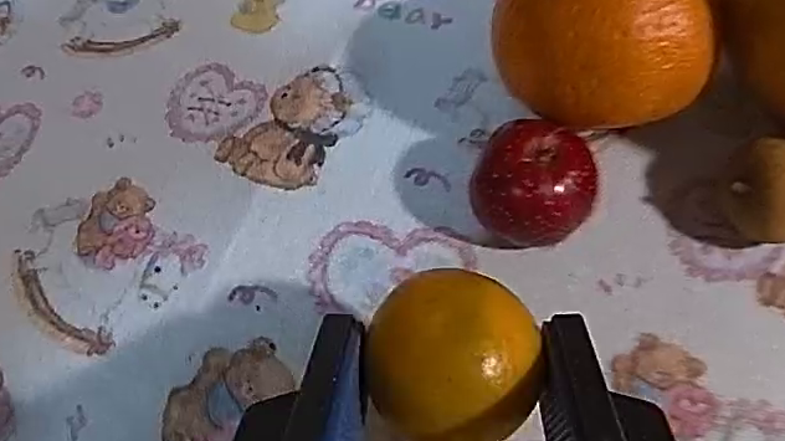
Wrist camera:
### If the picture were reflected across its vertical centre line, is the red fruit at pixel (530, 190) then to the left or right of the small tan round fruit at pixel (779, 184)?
Right.

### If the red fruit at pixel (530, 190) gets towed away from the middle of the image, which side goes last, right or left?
Left.

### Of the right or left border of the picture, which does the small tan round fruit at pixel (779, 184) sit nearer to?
Right.

